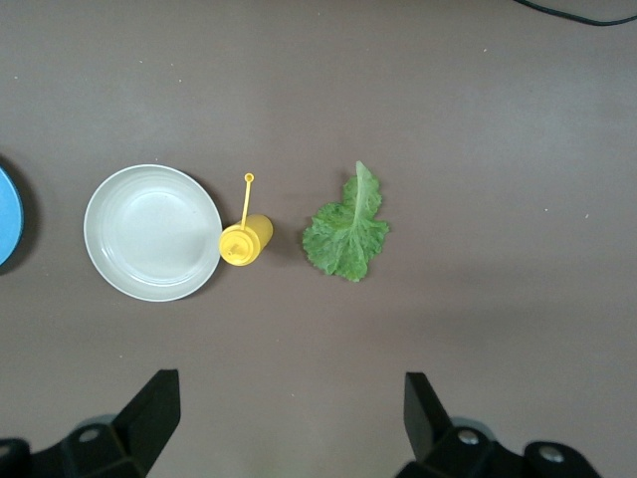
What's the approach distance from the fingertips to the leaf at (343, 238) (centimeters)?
approximately 39.6 cm

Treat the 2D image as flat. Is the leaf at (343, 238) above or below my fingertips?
above

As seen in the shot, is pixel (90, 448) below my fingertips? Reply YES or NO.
YES

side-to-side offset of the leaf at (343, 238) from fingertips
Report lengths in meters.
right 0.047 m

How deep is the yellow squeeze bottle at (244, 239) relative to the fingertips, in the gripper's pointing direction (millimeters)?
approximately 265 mm

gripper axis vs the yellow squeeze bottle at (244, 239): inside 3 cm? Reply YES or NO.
NO

